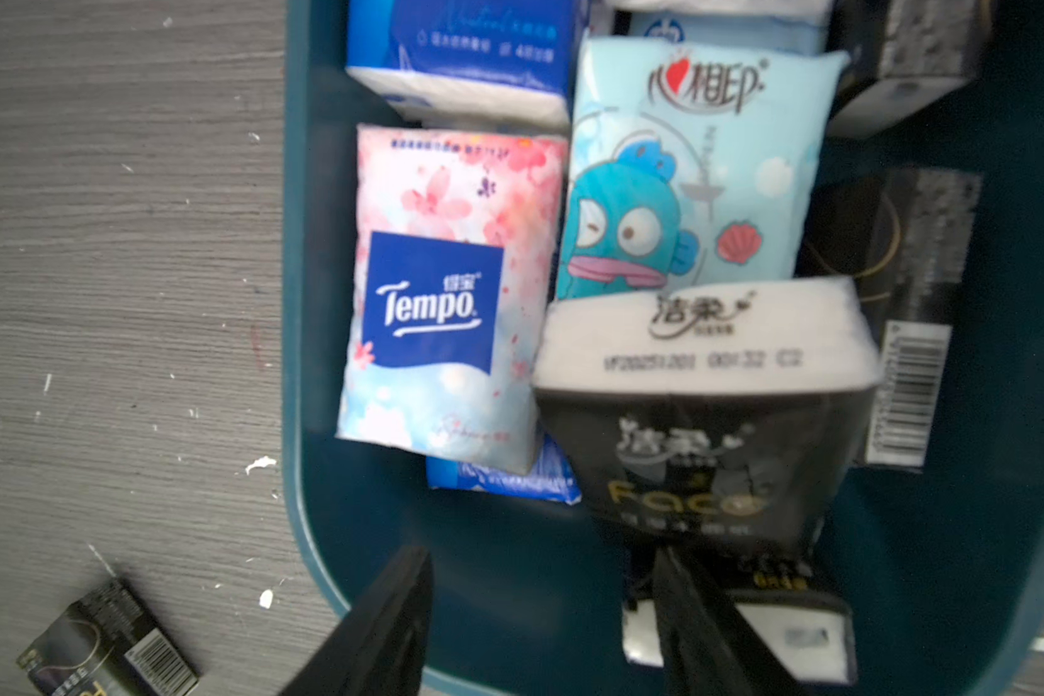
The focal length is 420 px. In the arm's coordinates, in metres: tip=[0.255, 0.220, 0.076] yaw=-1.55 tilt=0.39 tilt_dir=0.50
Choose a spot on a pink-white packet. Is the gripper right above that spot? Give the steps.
Pink-white packet: pixel (437, 307)
Going straight down, the gripper lands at: (587, 443)
Gap right in the picture: about -0.028 m
Gap up in the picture: about 0.054 m
Picture right, in the arm's axes = (cos(yaw), sin(yaw)) = (cos(-1.55), sin(-1.55)) = (0.021, -1.000)
Picture up, in the arm's axes = (-sin(yaw), cos(yaw)) = (1.000, 0.021)
Move = gap right * picture right + gap up * picture up = -0.028 * (0.021, -1.000) + 0.054 * (1.000, 0.021) = (0.053, 0.029) m
New position = tip + move = (0.255, 0.220) + (0.053, 0.029) = (0.308, 0.249) m
Length of the move = sqrt(0.053^2 + 0.029^2) = 0.060 m
Lined up (within 0.02 m)? 0.060 >= 0.02, so no
